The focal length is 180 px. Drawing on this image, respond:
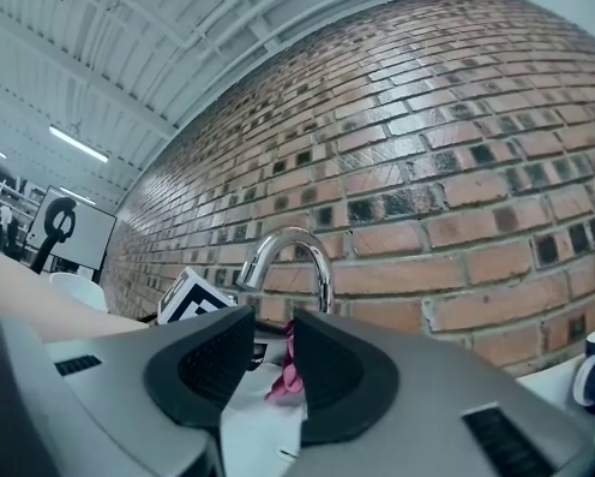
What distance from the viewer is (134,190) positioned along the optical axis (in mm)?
1944

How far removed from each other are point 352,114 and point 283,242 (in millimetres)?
428

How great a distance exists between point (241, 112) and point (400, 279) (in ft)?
3.193

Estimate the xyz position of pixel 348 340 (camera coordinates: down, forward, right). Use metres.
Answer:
(0.046, 0.076, 0.023)

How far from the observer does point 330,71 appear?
1.695 ft

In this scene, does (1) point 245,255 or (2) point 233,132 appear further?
(2) point 233,132

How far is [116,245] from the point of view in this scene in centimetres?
155.7

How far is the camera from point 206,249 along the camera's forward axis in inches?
21.17

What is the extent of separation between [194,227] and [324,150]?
534mm

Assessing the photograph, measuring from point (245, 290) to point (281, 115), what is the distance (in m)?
0.592

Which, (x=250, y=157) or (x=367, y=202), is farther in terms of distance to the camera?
(x=250, y=157)

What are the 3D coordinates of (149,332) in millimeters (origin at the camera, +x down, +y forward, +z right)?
(42, 59, -62)

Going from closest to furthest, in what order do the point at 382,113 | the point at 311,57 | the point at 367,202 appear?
the point at 367,202
the point at 382,113
the point at 311,57

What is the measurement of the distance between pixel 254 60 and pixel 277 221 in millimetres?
1650

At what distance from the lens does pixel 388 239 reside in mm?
296

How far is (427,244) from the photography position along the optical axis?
0.261m

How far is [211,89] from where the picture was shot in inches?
46.76

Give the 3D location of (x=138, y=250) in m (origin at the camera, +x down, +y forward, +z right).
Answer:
(0.107, 0.954, -1.060)

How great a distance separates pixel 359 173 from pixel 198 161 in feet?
2.820

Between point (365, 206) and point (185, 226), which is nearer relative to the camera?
point (365, 206)

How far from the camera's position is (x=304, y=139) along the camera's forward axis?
0.467 m

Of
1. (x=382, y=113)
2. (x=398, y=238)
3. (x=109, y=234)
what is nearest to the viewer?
(x=398, y=238)

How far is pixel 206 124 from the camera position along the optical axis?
101.9 centimetres
